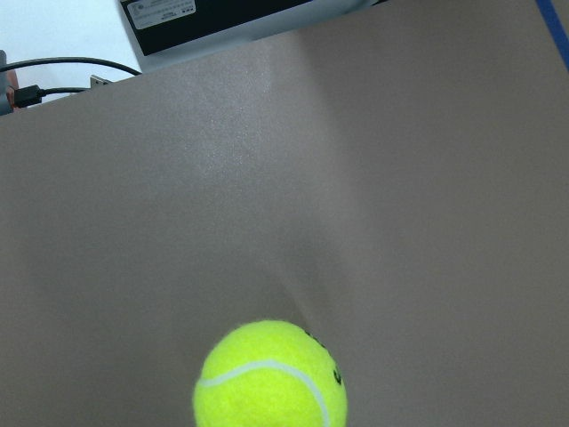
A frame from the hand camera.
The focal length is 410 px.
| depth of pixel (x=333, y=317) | 23.0 centimetres |
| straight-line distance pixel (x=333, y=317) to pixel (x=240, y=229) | 7.2 centimetres |
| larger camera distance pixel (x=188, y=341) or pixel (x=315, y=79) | pixel (x=315, y=79) |
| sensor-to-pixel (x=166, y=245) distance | 23.1 centimetres |
